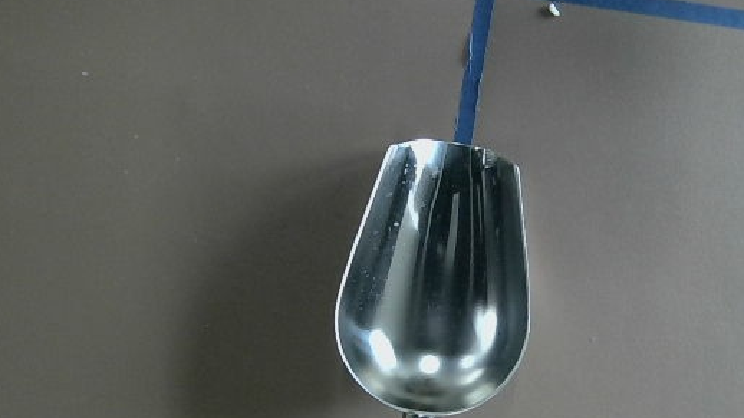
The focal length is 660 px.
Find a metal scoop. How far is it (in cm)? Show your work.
Pixel: (431, 312)
Edge pixels: (351, 373), (512, 373)
Size in the image = 512 - 351 = 161 px
Actual size ~ 8.1 cm
Depth = focal length * actual size / size in the image = 660 * 8.1 / 161 = 33.2 cm
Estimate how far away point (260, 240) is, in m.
0.377
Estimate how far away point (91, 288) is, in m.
0.378
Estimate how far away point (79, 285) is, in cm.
37.8
